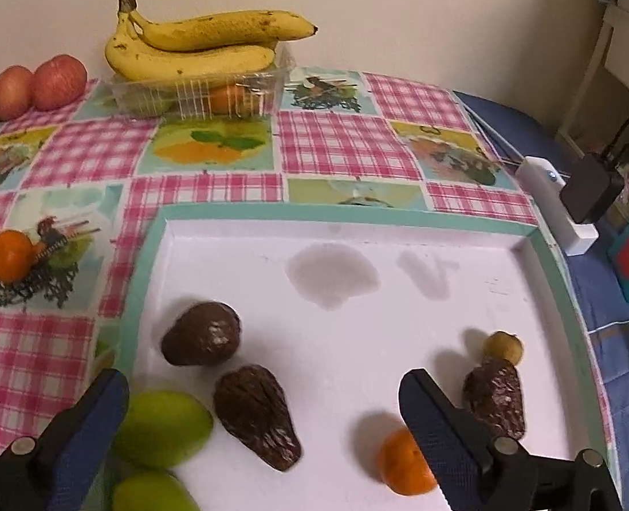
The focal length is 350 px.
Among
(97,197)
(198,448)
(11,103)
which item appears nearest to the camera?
(198,448)

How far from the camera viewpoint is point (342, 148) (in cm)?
30.5

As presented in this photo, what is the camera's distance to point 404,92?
0.417 metres

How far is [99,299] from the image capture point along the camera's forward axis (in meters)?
0.193

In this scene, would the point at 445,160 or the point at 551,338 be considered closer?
the point at 551,338

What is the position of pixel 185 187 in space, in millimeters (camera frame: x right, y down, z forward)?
(-98, -54, 253)

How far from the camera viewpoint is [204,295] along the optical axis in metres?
0.204

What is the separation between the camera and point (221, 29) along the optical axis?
0.290m

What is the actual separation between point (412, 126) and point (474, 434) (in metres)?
0.361

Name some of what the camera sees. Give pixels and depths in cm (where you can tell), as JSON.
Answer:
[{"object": "white tray", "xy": [435, 248], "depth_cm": 25.3}, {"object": "tangerine", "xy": [404, 462], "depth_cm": 13.7}, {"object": "clear plastic box", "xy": [200, 93]}, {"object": "small yellow fruit", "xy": [504, 346], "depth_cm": 18.6}]

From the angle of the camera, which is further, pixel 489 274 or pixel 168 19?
pixel 168 19

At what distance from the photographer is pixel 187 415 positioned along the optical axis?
132 mm

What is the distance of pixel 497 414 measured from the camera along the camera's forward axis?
0.158m

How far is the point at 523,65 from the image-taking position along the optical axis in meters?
0.433

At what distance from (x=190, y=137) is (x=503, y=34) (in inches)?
18.69

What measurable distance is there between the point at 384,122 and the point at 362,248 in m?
0.195

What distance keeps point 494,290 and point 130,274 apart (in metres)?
0.258

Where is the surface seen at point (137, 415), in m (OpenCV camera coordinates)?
(-0.073, 0.067, 0.123)
